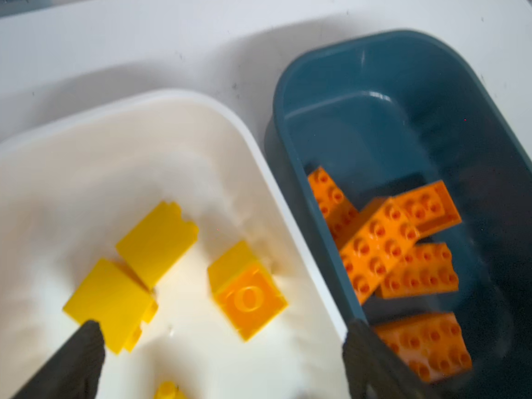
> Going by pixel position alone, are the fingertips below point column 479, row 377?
no
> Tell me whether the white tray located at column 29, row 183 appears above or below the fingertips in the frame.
above
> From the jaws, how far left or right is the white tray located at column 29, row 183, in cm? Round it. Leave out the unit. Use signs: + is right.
-11
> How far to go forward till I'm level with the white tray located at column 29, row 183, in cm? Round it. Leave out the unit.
9
